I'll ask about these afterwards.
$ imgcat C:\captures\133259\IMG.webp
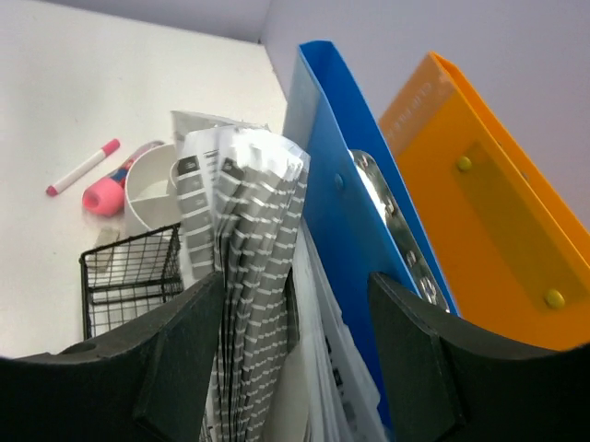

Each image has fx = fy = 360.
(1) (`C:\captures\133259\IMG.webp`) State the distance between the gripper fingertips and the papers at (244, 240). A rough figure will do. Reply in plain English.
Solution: I'd put it at 3 cm.
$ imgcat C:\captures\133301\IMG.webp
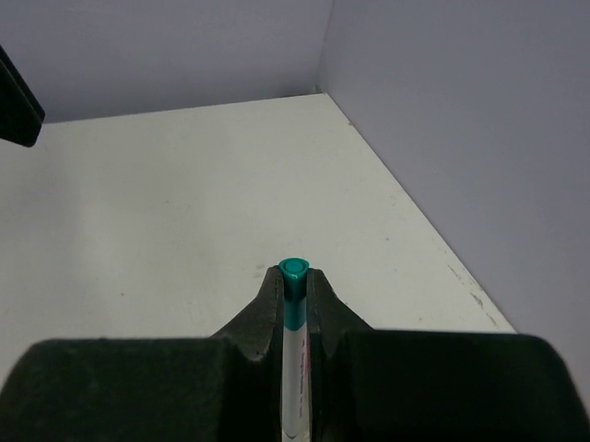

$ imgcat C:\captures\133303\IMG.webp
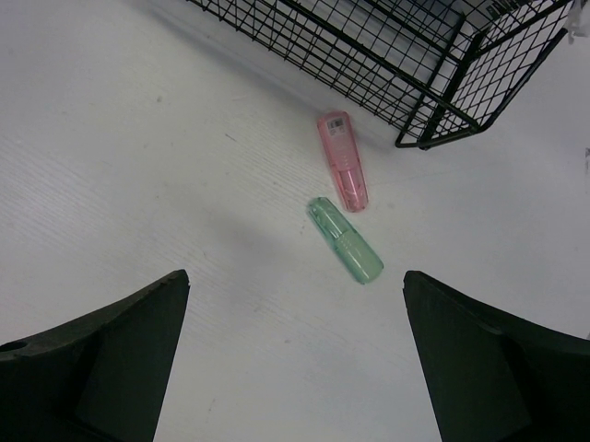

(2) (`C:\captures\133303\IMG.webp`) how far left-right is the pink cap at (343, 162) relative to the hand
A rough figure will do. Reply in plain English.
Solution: 4 cm right, more or less.
